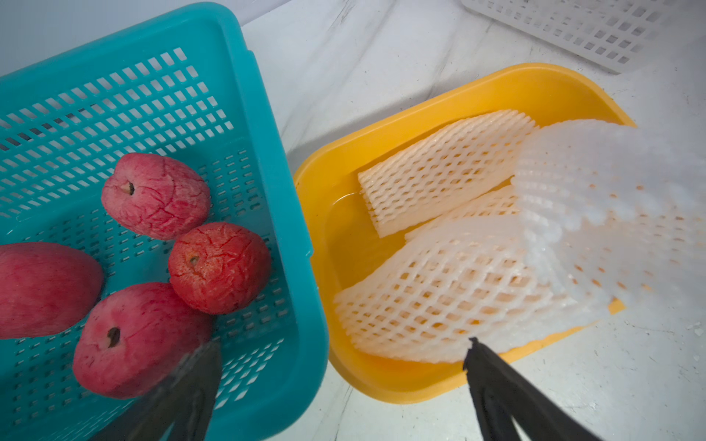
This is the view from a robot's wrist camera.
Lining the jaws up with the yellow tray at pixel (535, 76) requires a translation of 5.7 in to the right and 3.7 in up.
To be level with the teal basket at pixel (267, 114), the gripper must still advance 3.9 in.
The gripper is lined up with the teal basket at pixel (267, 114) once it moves 1.9 in to the left and 2.8 in up.
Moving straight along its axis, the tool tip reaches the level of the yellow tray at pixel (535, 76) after 6.1 in.
